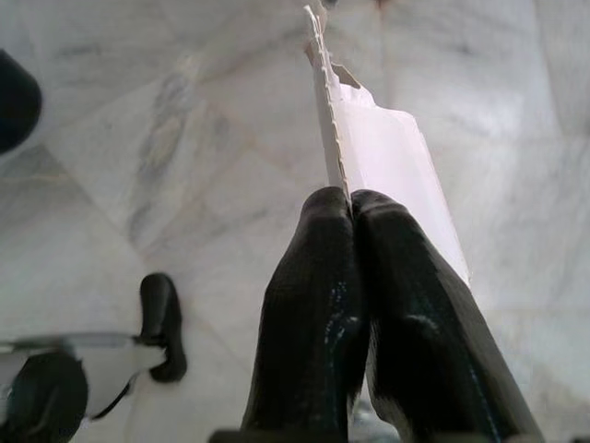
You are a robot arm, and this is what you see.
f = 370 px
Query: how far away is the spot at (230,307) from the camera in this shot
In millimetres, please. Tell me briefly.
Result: The spot at (230,307) is at a depth of 669 mm.
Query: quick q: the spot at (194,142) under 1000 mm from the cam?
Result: yes
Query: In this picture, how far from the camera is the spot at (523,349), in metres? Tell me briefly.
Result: The range from the camera to the spot at (523,349) is 0.654 m.
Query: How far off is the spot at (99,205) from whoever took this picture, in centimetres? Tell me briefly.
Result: The spot at (99,205) has a depth from the camera of 74.9 cm.
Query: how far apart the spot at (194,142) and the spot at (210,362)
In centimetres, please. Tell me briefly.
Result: The distance of the spot at (194,142) from the spot at (210,362) is about 41.7 cm.
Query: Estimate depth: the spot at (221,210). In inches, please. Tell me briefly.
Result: Looking through the camera, the spot at (221,210) is about 28.0 in away.
